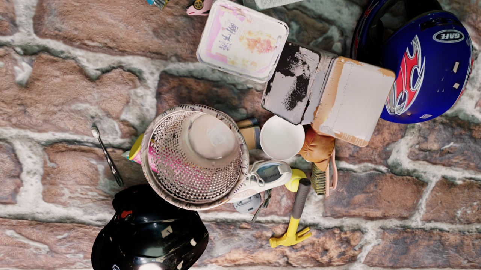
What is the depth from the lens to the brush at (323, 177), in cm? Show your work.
Edges: (333, 148), (333, 189)
True span across the view: about 12.0 cm
Span in the image = 189 - 148 = 41 px
Focal length: about 340 px
Distance from the camera = focal length * true span / span in the image = 340 * 12.0 / 41 = 99.5 cm
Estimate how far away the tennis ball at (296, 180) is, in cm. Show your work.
Edges: (301, 170), (288, 189)
True span across the view: about 6.7 cm
Span in the image = sqrt((301 - 288)^2 + (189 - 170)^2) = 23 px
Distance from the camera = focal length * true span / span in the image = 340 * 6.7 / 23 = 99.0 cm
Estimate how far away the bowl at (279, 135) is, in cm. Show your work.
Edges: (259, 137), (304, 137)
True span across the view: about 11.8 cm
Span in the image = 304 - 259 = 45 px
Distance from the camera = focal length * true span / span in the image = 340 * 11.8 / 45 = 89.2 cm
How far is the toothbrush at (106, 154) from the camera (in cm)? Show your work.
Edges: (92, 125), (122, 187)
True span across the view: about 17.1 cm
Span in the image = sqrt((122 - 92)^2 + (187 - 125)^2) = 69 px
Distance from the camera = focal length * true span / span in the image = 340 * 17.1 / 69 = 84.3 cm
